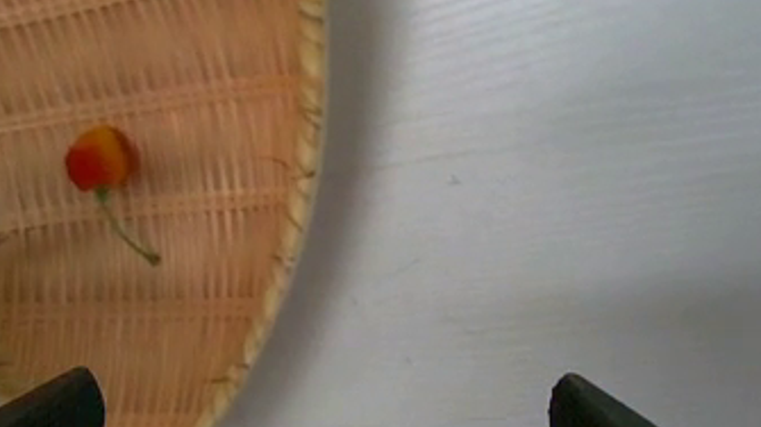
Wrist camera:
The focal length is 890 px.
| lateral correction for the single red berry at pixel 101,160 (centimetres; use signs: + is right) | -9 |
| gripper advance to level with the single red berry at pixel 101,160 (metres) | 0.16 |
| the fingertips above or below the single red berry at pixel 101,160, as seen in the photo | below |
